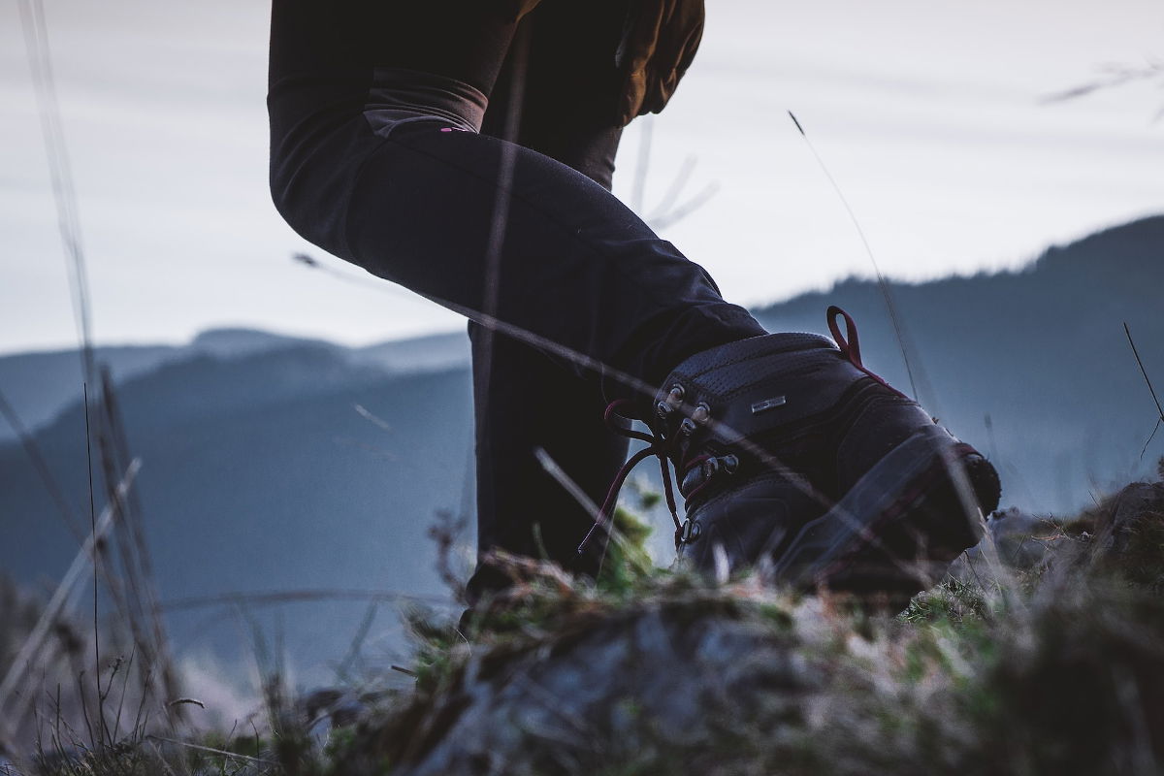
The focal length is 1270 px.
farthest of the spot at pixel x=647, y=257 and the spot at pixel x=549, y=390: spot at pixel x=549, y=390
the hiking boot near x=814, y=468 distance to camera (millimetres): 884
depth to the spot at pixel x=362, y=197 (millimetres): 949
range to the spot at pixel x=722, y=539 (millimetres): 871
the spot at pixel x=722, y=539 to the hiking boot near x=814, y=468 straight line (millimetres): 83
